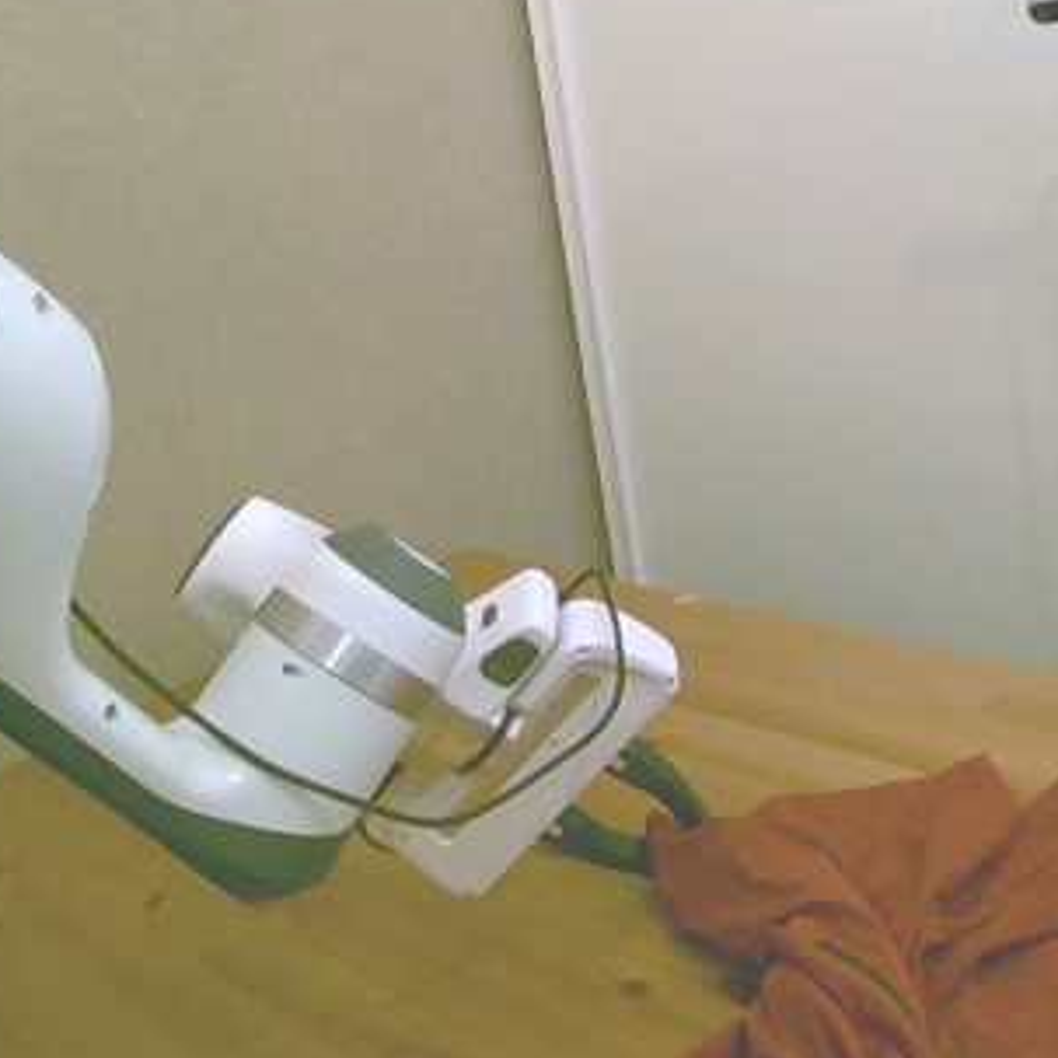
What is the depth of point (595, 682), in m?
0.769
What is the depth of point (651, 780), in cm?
80.6
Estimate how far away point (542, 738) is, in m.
0.780
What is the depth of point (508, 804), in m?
0.795
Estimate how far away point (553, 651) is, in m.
0.751
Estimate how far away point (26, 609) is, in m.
0.523
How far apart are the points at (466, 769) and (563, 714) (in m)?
0.063
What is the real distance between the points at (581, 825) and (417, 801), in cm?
9.9
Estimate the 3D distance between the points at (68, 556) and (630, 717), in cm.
34.6
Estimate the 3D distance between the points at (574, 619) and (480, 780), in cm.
11.4
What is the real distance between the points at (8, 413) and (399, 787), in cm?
39.1
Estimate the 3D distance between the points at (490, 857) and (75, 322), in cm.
42.7
